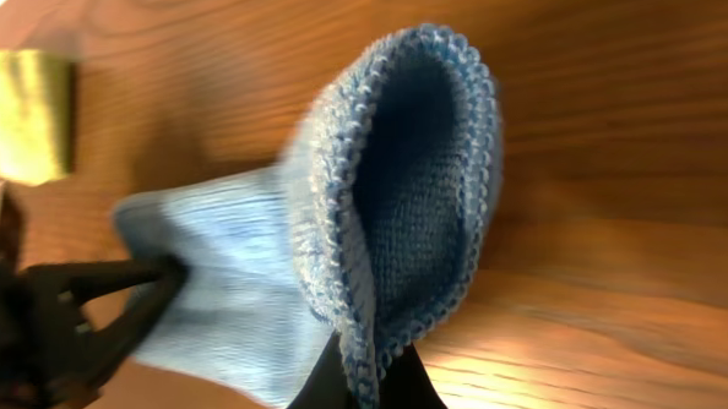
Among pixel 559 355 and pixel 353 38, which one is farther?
pixel 353 38

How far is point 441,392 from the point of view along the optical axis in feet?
0.550

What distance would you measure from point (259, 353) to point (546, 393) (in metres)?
0.129

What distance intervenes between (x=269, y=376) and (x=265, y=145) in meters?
0.124

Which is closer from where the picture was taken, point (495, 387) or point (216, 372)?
point (495, 387)

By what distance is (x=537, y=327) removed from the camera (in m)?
0.148

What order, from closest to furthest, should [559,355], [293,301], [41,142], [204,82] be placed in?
1. [559,355]
2. [293,301]
3. [204,82]
4. [41,142]

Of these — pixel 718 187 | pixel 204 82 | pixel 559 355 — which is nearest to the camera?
pixel 718 187

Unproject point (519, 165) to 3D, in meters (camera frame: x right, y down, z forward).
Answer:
(0.060, -0.015, 0.152)

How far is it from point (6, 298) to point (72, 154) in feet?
0.758

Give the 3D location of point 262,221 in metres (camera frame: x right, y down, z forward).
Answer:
(-0.050, 0.008, 0.196)

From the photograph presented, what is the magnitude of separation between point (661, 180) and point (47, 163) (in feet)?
1.475

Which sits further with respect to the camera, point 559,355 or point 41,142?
point 41,142

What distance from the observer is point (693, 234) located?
12.2 cm

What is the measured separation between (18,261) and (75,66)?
22.5 centimetres

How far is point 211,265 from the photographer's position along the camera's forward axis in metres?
0.230

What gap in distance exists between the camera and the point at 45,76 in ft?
1.165

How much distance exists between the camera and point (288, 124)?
22.0cm

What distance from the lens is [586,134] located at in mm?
140

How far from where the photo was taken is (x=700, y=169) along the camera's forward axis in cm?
12.2

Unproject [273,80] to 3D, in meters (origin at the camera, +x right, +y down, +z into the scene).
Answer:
(-0.052, -0.071, 0.228)

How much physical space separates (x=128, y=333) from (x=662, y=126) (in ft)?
0.870

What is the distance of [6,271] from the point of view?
20.1 cm
